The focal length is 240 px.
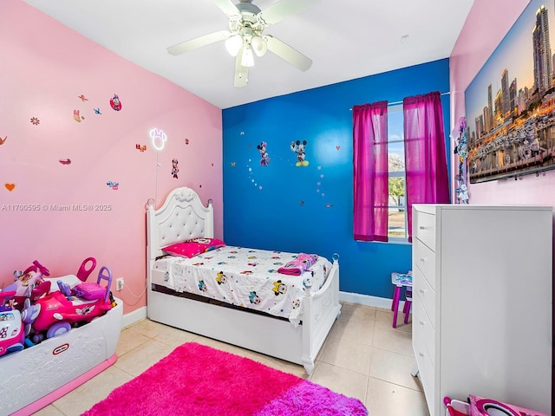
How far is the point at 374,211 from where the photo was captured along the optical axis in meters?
2.79

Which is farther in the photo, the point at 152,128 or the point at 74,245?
the point at 152,128

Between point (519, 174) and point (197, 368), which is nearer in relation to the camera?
point (519, 174)

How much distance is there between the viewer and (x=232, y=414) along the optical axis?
145cm

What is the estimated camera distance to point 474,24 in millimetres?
1797

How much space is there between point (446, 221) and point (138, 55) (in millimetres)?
3021

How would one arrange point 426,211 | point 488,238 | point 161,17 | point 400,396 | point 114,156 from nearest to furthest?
1. point 488,238
2. point 426,211
3. point 400,396
4. point 161,17
5. point 114,156

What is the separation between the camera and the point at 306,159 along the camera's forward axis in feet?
10.5

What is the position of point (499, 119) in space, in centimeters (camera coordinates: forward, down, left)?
(133, -49, -124)

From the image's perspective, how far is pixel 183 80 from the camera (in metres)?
2.95

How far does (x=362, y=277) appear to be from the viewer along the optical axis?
2951 millimetres

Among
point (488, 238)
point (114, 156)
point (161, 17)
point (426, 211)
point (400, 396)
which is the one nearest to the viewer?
point (488, 238)

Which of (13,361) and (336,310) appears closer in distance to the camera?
(13,361)

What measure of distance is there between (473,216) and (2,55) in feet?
10.2

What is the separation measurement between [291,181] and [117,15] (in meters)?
2.34

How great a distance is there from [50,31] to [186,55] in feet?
3.41

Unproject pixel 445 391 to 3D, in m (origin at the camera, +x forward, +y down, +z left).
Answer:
(1.08, 0.83, -0.76)

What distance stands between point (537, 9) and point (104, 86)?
3058 millimetres

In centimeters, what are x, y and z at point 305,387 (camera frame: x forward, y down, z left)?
(164, 123, -19)

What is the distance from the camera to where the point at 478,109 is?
165cm

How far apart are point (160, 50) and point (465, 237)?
291 cm

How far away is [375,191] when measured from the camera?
109 inches

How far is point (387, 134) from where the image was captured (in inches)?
107
